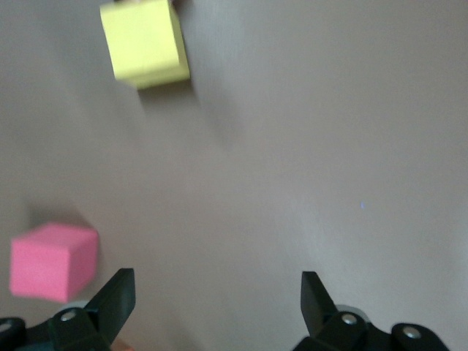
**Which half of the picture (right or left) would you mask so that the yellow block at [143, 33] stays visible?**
Right

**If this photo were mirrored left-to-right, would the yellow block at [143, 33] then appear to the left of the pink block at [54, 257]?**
Yes

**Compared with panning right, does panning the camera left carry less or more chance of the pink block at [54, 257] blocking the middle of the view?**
More

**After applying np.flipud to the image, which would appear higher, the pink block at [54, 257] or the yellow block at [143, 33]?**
The pink block

